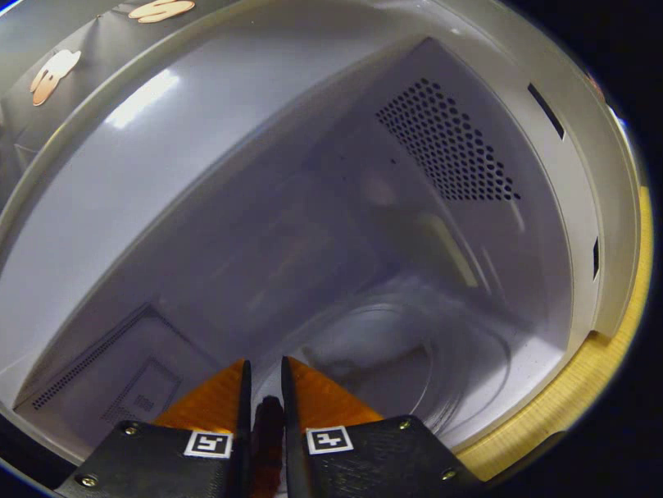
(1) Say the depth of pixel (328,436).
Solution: I'd say 6.7 centimeters.
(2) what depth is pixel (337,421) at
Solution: Somewhere near 8.3 centimeters.
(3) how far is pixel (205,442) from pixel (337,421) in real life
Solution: It comes to 4.9 centimeters.
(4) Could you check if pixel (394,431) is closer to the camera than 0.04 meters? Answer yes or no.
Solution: no
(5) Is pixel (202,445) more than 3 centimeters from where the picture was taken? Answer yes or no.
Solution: yes
